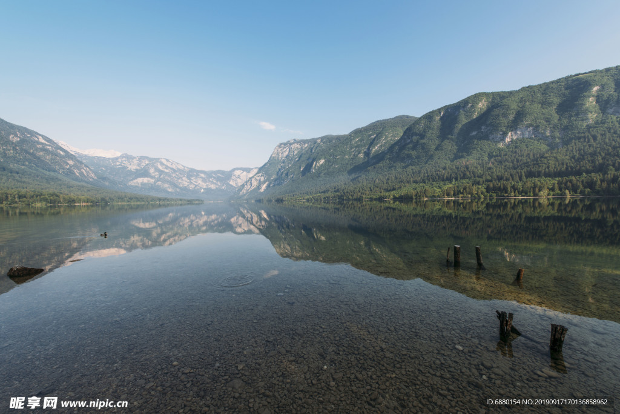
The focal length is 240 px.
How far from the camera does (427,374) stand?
444 inches

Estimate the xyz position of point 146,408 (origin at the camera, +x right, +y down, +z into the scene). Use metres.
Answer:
(-6.37, 7.88, 9.43)

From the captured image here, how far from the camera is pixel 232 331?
15.1m

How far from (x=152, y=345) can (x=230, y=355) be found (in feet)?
16.0

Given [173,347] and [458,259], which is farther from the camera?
[458,259]

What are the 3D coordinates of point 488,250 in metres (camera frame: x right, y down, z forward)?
(25.67, 6.28, 34.75)

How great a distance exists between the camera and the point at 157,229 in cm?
6838

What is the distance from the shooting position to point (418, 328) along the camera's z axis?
15.2m

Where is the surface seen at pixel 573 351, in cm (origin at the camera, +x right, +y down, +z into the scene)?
(1386, 759, 1272)

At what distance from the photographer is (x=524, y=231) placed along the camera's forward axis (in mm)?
48000

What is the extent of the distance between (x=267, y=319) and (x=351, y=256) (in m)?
19.6

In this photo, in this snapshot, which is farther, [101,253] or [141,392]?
[101,253]

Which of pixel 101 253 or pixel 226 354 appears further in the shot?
pixel 101 253

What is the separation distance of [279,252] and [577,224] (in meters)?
65.9

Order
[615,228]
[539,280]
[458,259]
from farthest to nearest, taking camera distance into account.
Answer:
[615,228]
[458,259]
[539,280]

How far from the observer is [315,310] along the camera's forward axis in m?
18.1

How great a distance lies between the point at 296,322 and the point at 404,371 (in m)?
7.26

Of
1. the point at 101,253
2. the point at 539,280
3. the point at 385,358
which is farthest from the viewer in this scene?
the point at 101,253

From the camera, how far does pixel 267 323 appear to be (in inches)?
635

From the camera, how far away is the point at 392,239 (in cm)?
4459

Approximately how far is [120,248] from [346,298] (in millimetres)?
41098

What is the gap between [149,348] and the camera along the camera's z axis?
13453mm

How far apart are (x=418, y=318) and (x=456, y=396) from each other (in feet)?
22.1
